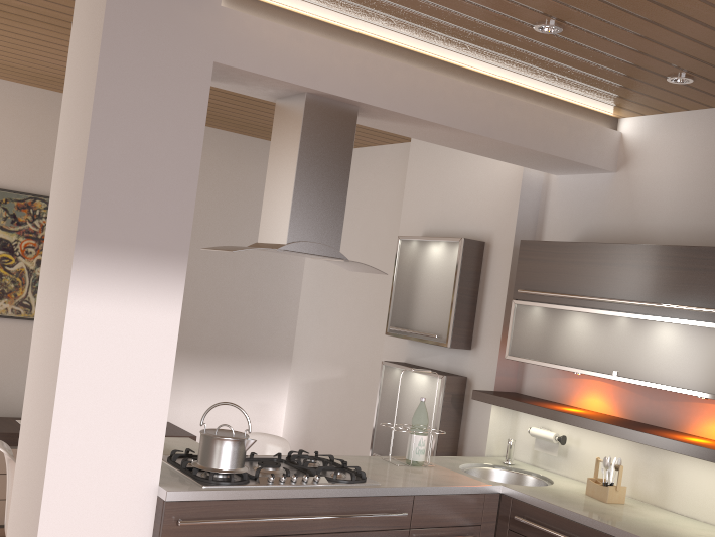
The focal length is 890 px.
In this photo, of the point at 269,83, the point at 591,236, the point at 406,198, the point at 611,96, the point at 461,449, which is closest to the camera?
the point at 269,83

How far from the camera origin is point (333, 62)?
11.4 ft

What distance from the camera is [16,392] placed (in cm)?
573

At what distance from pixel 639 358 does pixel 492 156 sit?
126 cm

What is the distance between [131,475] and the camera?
10.2 feet

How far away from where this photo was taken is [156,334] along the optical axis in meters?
3.15

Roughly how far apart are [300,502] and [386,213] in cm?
292

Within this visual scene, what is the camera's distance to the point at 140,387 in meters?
3.12

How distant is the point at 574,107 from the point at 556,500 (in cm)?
183

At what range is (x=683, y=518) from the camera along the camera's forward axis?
3.76m

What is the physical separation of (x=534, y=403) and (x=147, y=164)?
2.23 meters

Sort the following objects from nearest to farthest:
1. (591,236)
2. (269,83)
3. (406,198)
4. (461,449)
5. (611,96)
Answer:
(269,83) < (611,96) < (591,236) < (461,449) < (406,198)

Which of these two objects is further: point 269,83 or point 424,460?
point 424,460

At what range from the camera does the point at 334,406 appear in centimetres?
624

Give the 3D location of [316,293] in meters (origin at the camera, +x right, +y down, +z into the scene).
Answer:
(-0.30, 0.19, 6.63)

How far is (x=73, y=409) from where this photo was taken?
3000 mm

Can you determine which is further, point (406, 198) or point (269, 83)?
point (406, 198)

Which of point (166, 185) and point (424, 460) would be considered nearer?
point (166, 185)

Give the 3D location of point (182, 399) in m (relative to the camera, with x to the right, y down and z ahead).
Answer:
(-1.24, 0.93, 6.35)

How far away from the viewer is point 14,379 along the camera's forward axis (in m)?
5.72

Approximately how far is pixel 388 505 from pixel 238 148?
11.6ft

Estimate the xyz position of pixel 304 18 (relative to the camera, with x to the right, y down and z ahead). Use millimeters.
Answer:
(-201, -949, 3440)

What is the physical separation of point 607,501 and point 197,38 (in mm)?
2566
